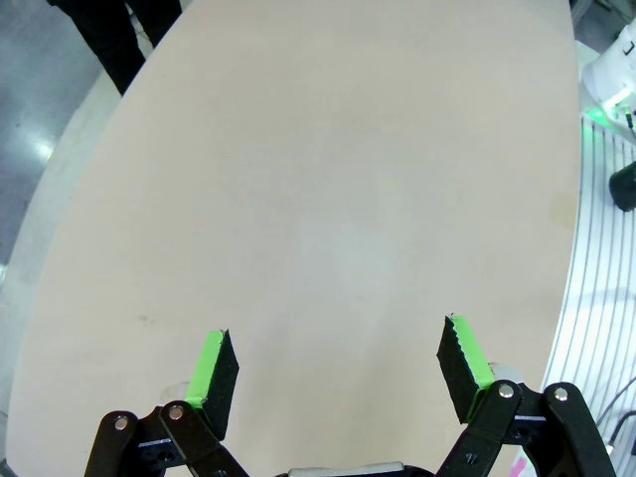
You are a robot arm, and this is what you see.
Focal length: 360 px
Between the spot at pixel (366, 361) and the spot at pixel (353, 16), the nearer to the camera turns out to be the spot at pixel (366, 361).
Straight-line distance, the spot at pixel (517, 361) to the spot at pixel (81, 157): 184.0 cm.
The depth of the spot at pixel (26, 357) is 34.5 cm.
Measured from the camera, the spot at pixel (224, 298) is 35.9 cm away.
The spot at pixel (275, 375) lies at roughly 34.0 cm from the camera.
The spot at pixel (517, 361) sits 33.3 cm from the camera.
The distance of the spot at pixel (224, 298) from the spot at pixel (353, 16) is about 41.5 cm.
